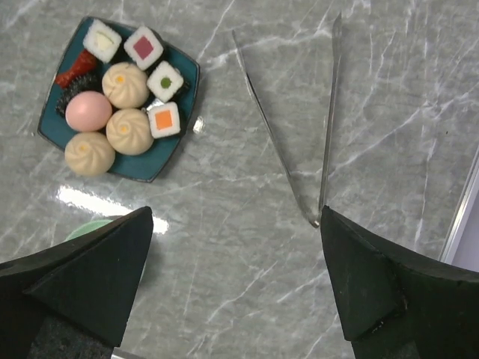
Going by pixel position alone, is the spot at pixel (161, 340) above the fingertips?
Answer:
No
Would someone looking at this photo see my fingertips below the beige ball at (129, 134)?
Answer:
Yes
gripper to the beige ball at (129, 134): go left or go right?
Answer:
Left
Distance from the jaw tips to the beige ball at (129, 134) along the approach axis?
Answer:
18.7 cm
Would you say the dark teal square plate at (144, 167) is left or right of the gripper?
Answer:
Left
